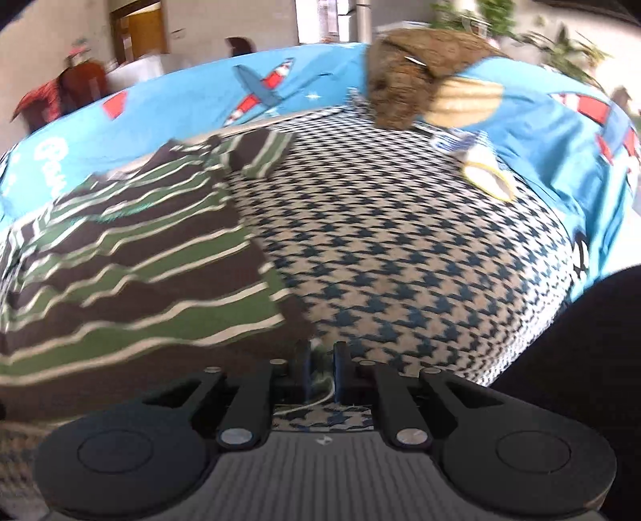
**Question:** Checking: how far is pixel (x=234, y=45) from pixel (x=175, y=365)? Give it in centimeters. Leave out the unit.
**Answer:** 270.0

**Question:** Pixel (x=175, y=365) further away than pixel (x=295, y=185)? Reply YES or NO.
**Answer:** NO.

**Question:** How far is pixel (x=549, y=311) from me, looking through this camera? Give it in centimeters. Leave out the unit.
**Answer:** 24.5

